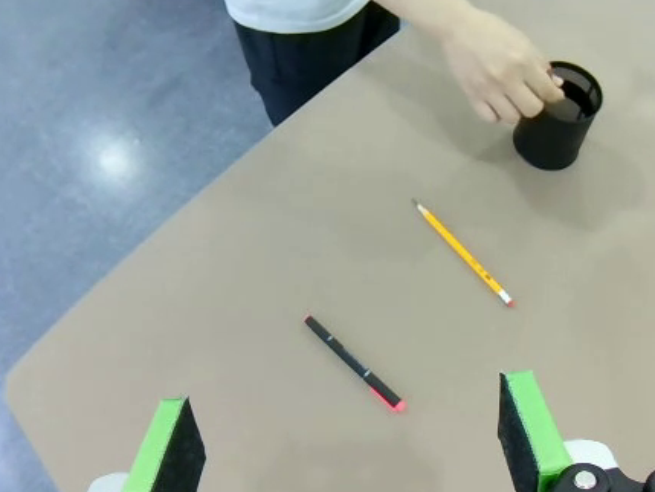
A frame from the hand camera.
How far away from the viewer does the point at (251, 472) sit? -> ~20.4 inches
From this vantage point, how far off is the point at (539, 304)? -> ~21.7 inches
How much distance separates the camera from the point at (341, 208)? -> ~24.4 inches
Is the point at (431, 72) out past 19 inches from the camera? Write 1 for yes and 0 for no. -> 1
